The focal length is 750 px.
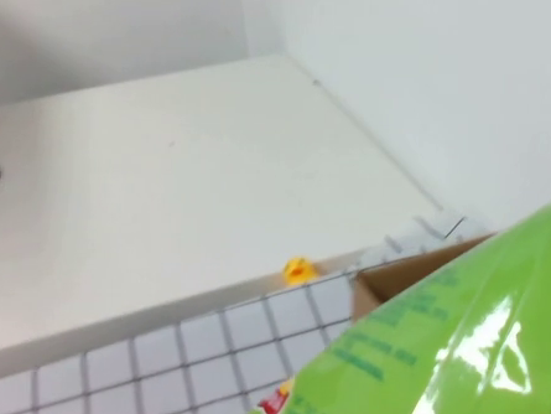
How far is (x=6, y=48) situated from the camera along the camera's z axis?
47.19 inches

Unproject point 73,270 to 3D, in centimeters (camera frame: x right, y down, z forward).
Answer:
(-19.9, 6.3, 75.9)

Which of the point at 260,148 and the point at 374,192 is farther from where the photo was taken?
the point at 260,148

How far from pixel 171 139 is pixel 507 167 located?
0.480 m

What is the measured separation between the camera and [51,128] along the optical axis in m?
1.052

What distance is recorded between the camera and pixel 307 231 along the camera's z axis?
0.773 metres

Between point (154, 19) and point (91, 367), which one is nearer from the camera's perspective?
point (91, 367)

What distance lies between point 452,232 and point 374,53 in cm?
23.6

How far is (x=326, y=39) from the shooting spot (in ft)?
3.207

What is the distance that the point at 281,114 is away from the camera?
3.328 feet

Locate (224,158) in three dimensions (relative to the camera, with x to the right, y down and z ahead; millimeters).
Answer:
(-62, -60, 926)

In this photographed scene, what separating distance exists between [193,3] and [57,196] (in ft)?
1.660

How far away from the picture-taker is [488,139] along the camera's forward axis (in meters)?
0.662

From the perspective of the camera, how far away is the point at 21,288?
2.443ft

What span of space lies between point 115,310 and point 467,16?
409 millimetres

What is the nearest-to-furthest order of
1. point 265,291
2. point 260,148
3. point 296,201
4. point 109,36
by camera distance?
1. point 265,291
2. point 296,201
3. point 260,148
4. point 109,36

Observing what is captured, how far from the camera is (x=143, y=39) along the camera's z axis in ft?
4.136

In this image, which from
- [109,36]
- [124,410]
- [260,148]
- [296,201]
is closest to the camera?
[124,410]

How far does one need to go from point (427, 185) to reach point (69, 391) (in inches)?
16.42

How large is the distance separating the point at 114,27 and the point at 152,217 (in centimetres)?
52.4

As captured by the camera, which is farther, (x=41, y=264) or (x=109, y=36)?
(x=109, y=36)

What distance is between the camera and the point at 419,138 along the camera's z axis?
2.606 feet

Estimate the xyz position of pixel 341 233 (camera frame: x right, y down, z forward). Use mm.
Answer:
(67, 27, 762)
